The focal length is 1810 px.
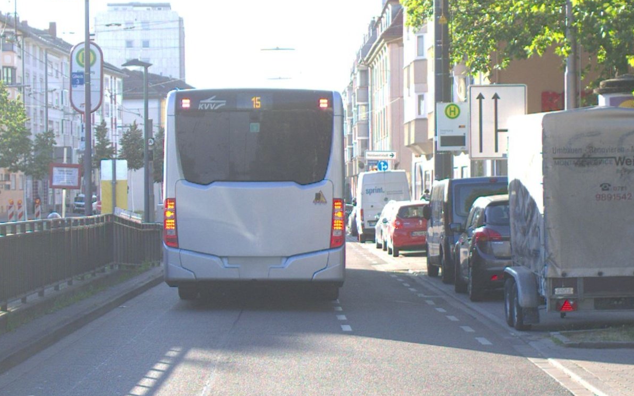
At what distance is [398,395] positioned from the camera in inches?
563

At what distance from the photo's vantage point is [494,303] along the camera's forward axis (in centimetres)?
2706

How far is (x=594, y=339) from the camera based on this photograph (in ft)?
65.0

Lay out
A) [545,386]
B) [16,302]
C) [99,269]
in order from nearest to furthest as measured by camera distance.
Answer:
[545,386] < [16,302] < [99,269]

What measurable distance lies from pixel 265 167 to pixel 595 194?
5.83 m

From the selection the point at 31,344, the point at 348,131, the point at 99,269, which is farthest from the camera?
the point at 99,269

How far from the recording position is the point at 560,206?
20003 millimetres

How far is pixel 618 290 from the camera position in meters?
20.1

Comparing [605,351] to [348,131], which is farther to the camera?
[348,131]

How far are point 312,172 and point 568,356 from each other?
737cm

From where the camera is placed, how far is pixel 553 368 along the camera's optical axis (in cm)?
1687

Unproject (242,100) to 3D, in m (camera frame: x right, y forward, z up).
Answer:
(-1.01, 24.52, 1.32)

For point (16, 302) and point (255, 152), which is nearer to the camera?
point (16, 302)

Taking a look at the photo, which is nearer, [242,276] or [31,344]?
[31,344]

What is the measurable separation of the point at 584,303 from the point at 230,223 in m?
6.15

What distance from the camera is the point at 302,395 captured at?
14.1 m

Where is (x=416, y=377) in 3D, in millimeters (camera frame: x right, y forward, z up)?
(866, 15761, -1554)

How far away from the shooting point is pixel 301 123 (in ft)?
80.4

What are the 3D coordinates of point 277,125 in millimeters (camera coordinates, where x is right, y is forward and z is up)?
(-540, 24513, 969)

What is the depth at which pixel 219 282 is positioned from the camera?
24617mm

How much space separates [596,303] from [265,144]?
19.9ft

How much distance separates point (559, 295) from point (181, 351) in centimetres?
467

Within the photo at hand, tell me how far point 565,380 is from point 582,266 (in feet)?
14.7
